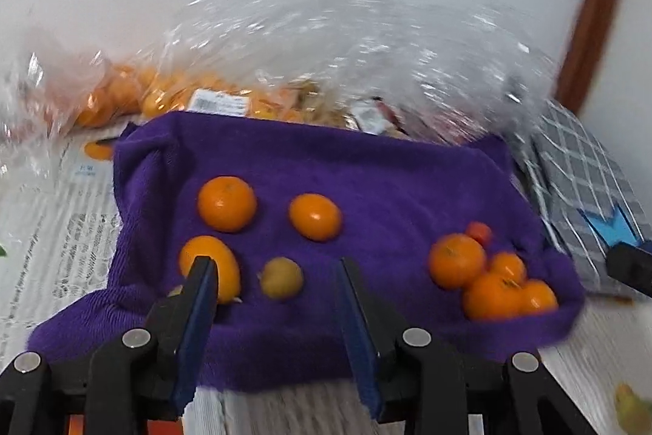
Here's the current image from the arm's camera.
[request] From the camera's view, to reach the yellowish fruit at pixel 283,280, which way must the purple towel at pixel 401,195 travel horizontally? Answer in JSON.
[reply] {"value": "left"}
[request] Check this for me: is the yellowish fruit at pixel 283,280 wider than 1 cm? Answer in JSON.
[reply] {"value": true}
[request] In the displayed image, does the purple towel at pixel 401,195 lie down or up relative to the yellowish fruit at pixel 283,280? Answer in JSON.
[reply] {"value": "up"}
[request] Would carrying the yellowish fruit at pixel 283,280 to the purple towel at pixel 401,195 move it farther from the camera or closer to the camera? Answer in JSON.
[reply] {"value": "farther"}
